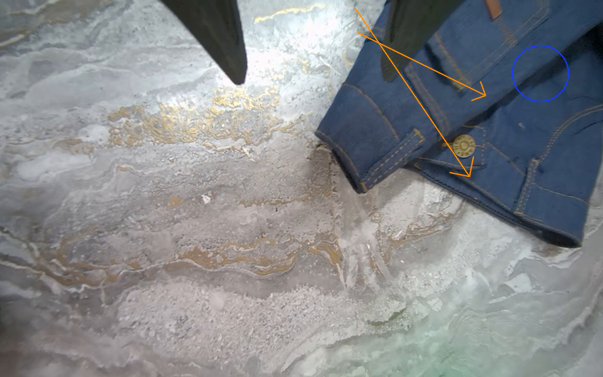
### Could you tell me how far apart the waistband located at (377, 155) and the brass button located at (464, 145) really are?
I'd say 3.9 inches.

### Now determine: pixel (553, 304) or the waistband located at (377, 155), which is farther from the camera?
Farther: pixel (553, 304)

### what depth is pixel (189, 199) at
Looks like 6.1 inches.

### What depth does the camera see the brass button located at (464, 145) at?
Depth: 7.7 inches.

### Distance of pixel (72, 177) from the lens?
5.5 inches, roughly.

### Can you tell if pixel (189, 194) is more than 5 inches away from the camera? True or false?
true

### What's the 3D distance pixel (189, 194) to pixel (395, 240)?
roughly 6.9 inches

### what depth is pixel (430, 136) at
6.3 inches from the camera.

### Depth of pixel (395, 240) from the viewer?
Roughly 7.7 inches from the viewpoint.

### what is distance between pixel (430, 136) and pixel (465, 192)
I get 3.5 inches.

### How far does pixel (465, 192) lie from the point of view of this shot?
8.2 inches or so.

